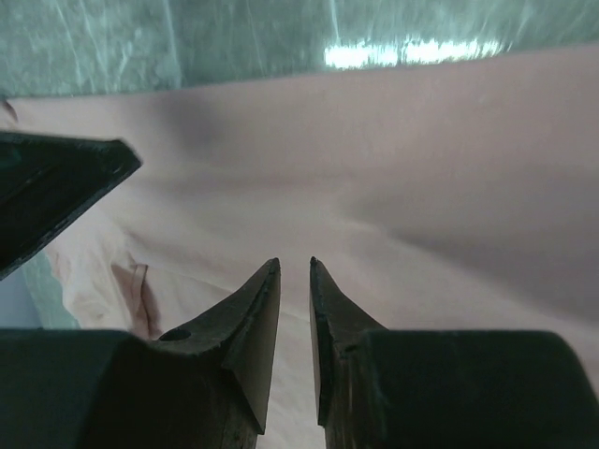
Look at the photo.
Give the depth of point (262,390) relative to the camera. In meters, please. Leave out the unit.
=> 0.098
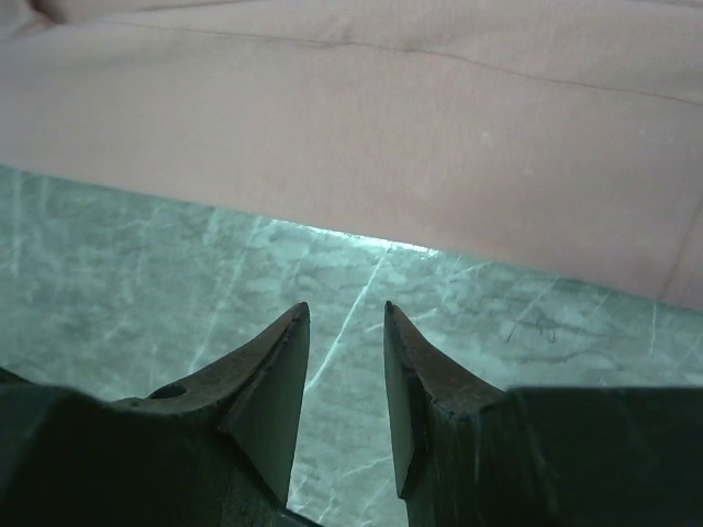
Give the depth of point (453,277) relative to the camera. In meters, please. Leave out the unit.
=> 0.219
